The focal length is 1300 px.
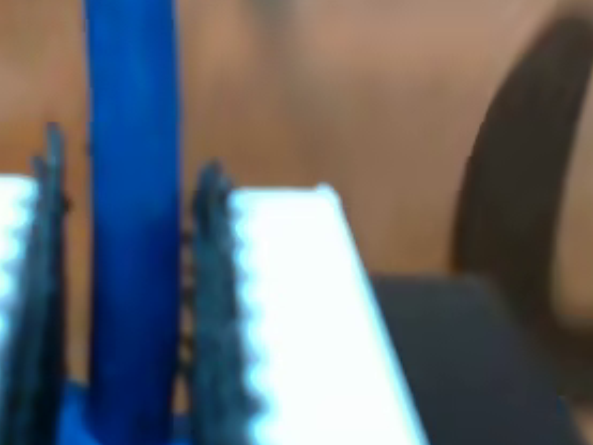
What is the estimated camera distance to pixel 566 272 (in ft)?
0.640

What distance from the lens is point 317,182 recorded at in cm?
19.5

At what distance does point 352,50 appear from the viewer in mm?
190

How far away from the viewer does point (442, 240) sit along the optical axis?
0.195 meters

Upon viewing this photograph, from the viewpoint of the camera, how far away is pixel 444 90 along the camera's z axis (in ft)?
0.626

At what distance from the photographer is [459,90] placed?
19.1cm

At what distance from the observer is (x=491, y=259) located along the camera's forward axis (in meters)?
0.195

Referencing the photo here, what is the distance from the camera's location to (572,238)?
19.4cm

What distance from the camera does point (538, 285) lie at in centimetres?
19.6

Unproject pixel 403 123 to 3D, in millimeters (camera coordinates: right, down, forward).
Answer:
(15, -14, 192)
